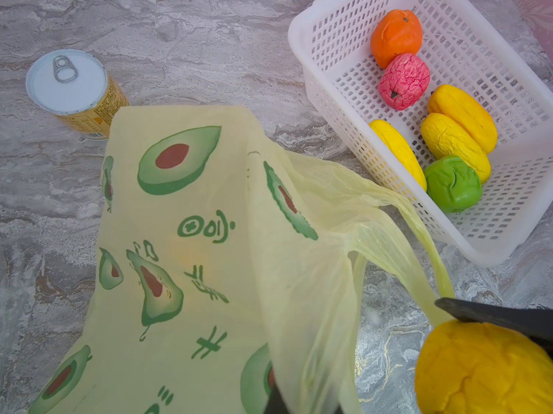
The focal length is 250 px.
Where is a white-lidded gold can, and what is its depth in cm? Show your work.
Pixel: (69, 85)
Edges: (58, 118), (98, 60)
Size in pixels = √((98 - 58)² + (118 - 60)²) = 70 px
Actual size ≈ 7.4 cm
Depth = focal length × actual size / size in pixels = 250 × 7.4 / 70 = 26.4 cm
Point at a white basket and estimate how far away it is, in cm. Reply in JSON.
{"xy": [471, 60], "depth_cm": 36.7}
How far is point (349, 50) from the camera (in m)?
0.399
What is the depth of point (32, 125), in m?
0.307
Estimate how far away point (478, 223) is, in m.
0.324
